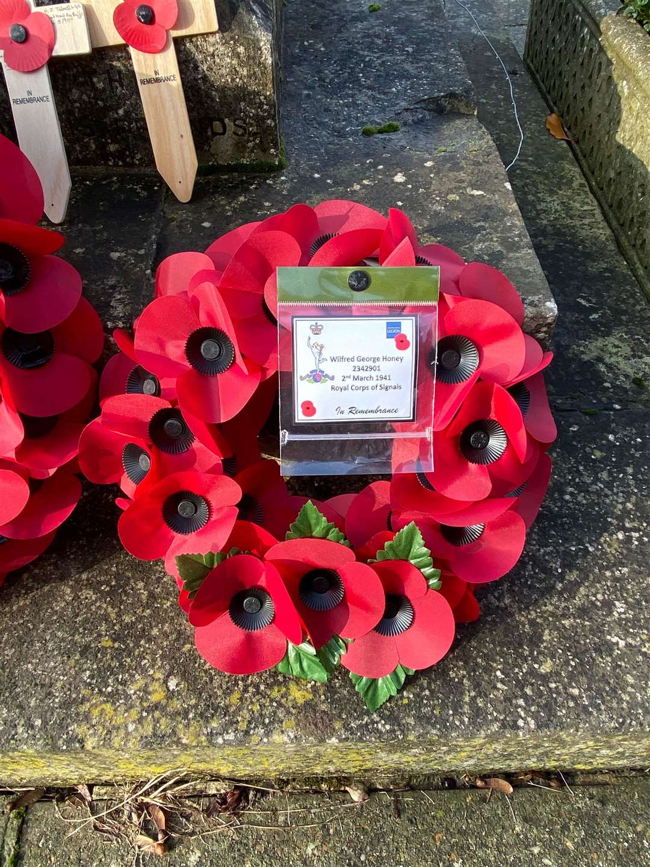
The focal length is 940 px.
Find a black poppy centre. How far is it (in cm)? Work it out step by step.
Location: (454, 359)
Opposite edges: (439, 380), (469, 339)
Apparent span = √((469 - 439)² + (380 - 339)²) = 51 px
Real span ≈ 4.5 cm
Depth = focal length · real span / apparent span = 940 · 4.5 / 51 = 82.9 cm
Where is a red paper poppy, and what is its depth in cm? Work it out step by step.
Location: (198, 353)
Opposite edges: (159, 297), (236, 413)
Apparent span = √((236 - 159)² + (413 - 297)²) = 139 px
Real span ≈ 12.1 cm
Depth = focal length · real span / apparent span = 940 · 12.1 / 139 = 81.8 cm
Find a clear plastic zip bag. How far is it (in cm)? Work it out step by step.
Location: (357, 368)
Opposite edges: (352, 474), (360, 268)
Apparent span = √((360 - 352)² + (474 - 268)²) = 206 px
Real span ≈ 17.6 cm
Depth = focal length · real span / apparent span = 940 · 17.6 / 206 = 80.3 cm
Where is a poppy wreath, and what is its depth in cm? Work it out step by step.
Location: (339, 543)
Opposite edges: (159, 270), (453, 637)
Apparent span = √((453 - 159)² + (637 - 270)²) = 470 px
Real span ≈ 41.4 cm
Depth = focal length · real span / apparent span = 940 · 41.4 / 470 = 82.8 cm
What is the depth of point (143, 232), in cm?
109.7
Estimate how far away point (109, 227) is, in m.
1.104
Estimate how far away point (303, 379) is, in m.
0.801
